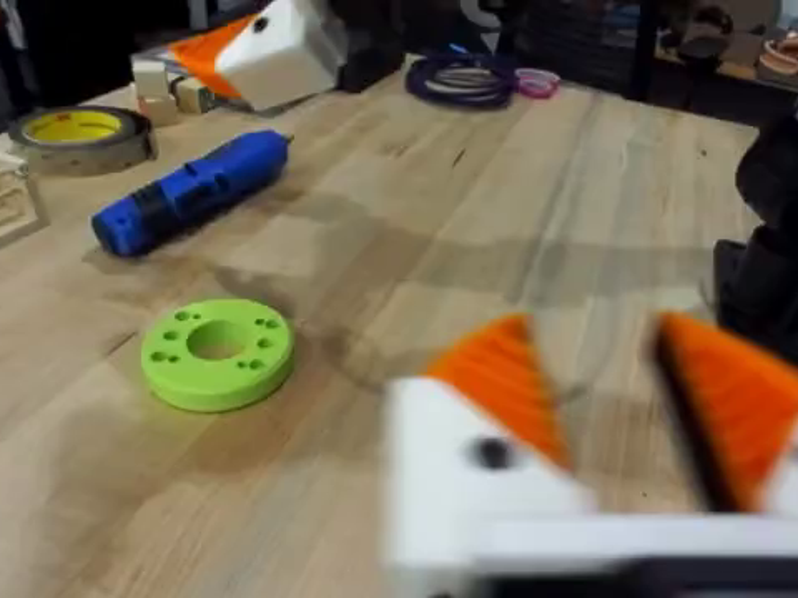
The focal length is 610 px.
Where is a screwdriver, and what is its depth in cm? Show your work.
Pixel: (190, 191)
Opposite edges: (181, 165), (209, 218)
Size in pixels = √((209 − 181)² + (218 − 165)²) = 60 px
Real size ≈ 4.7 cm
Depth = focal length × real size / size in pixels = 610 × 4.7 / 60 = 47.8 cm
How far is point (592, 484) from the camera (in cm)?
34.3
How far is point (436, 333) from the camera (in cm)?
43.2
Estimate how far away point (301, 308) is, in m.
0.437
